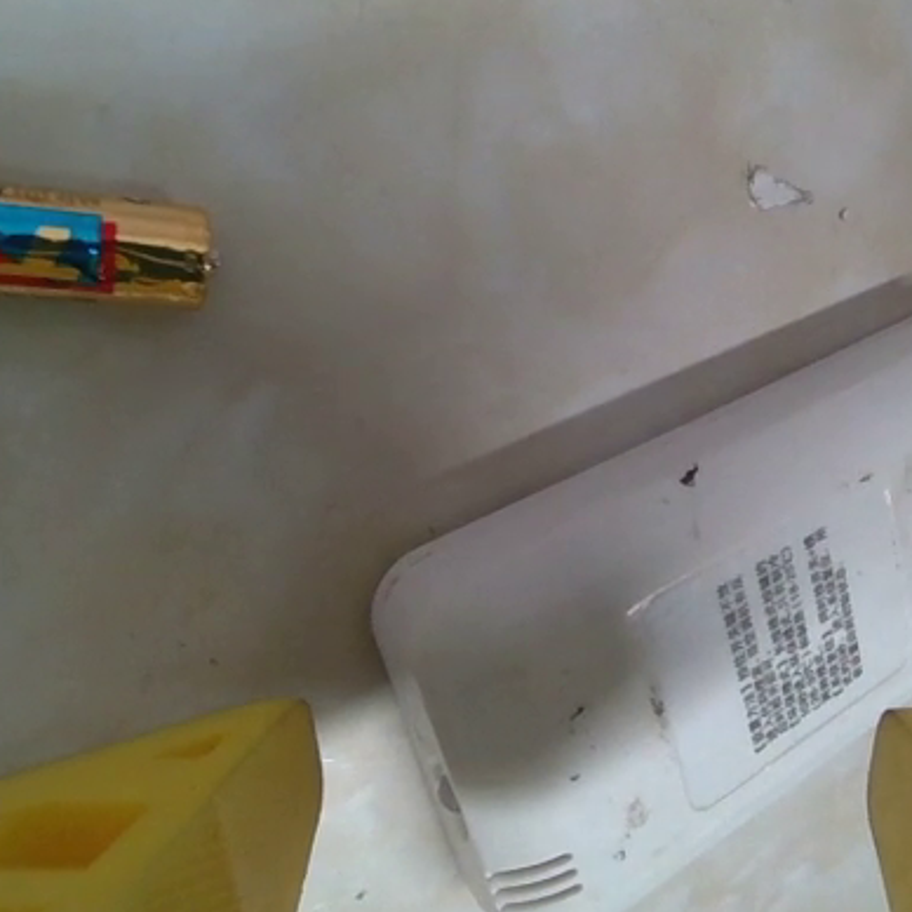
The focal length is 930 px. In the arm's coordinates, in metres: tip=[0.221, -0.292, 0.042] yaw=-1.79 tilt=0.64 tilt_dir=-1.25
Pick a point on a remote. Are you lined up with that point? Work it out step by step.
Remote: at (722, 640)
Going straight down, the gripper lands at: (538, 703)
Error right in the image ≈ 0.025 m
Error up in the image ≈ 0.003 m
Image right, in the arm's axes = (cos(yaw), sin(yaw)) = (cos(-1.79), sin(-1.79)) = (-0.217, -0.976)
Image up, in the arm's axes = (-sin(yaw), cos(yaw)) = (0.976, -0.217)
Move = error right · image right + error up · image up = 0.025 · (-0.217, -0.976) + 0.003 · (0.976, -0.217) = (-0.002, -0.025) m
Target = tip + move = (0.221, -0.292) + (-0.002, -0.025) = (0.219, -0.317) m
Length of the move = √((-0.002)² + (-0.025)²) = 0.025 m
Lined up (within 0.02 m)? 0.025 ≥ 0.02, so no
